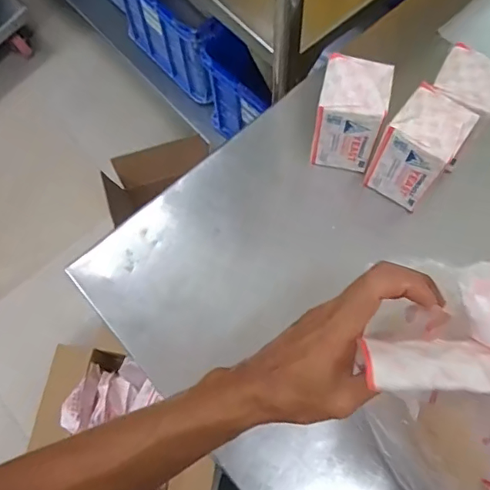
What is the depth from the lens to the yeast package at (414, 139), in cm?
54.9
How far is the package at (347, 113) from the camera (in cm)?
56.5
